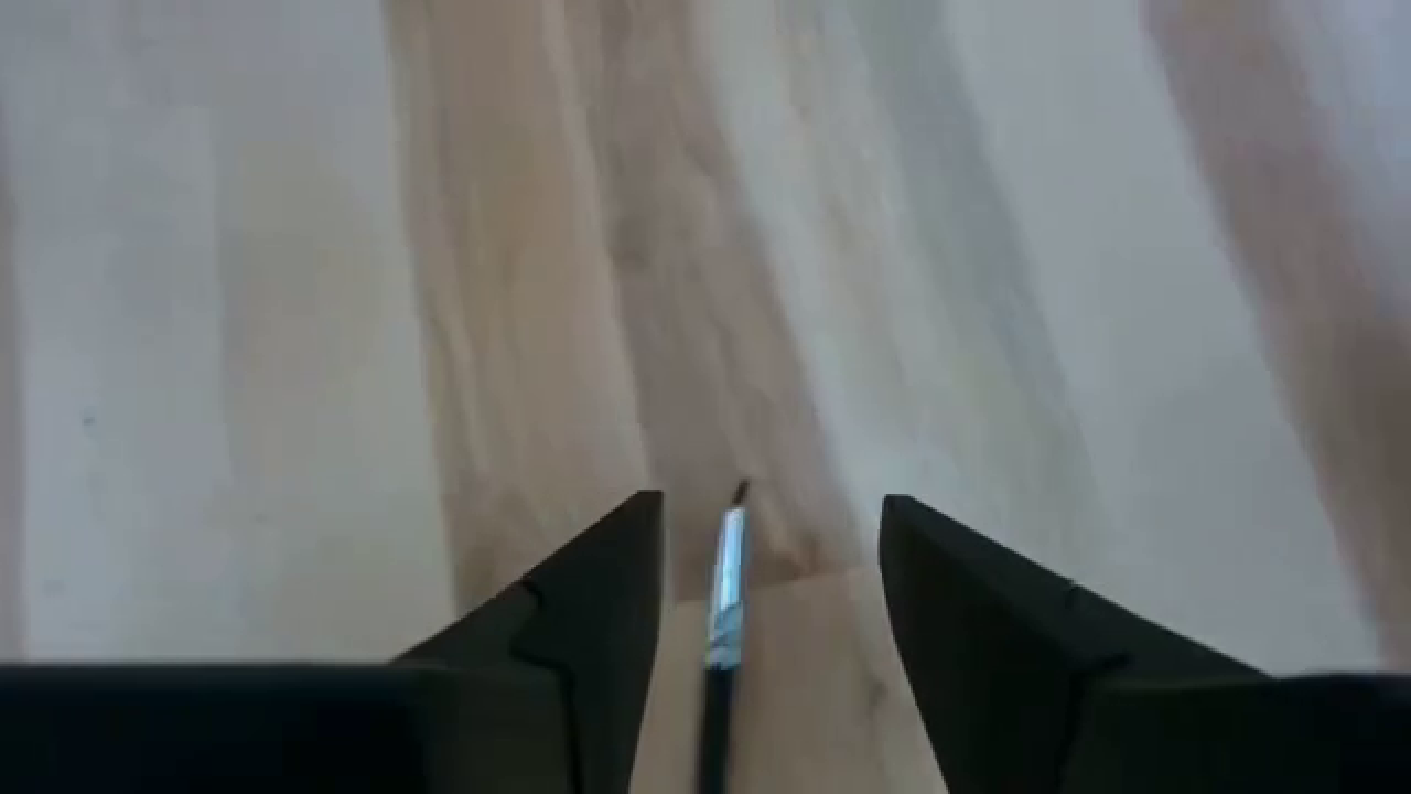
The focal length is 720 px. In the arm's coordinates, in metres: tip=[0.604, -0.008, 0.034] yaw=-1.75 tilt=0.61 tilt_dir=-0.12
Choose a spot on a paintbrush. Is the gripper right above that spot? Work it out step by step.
Paintbrush: pixel (722, 583)
Going straight down, the gripper lands at: (767, 538)
Gap right in the image: about -0.010 m
Gap up in the image: about -0.009 m
Image right, in the arm's axes = (cos(yaw), sin(yaw)) = (cos(-1.75), sin(-1.75)) = (-0.178, -0.984)
Image up, in the arm's axes = (-sin(yaw), cos(yaw)) = (0.984, -0.178)
Move = gap right * image right + gap up * image up = -0.010 * (-0.178, -0.984) + (-0.009) * (0.984, -0.178) = (-0.007, 0.011) m
Target = tip + move = (0.604, -0.008) + (-0.007, 0.011) = (0.597, 0.003) m
Length of the move = sqrt((-0.007)^2 + 0.011^2) = 0.013 m
Lined up (within 0.02 m)? 0.013 < 0.02, so yes
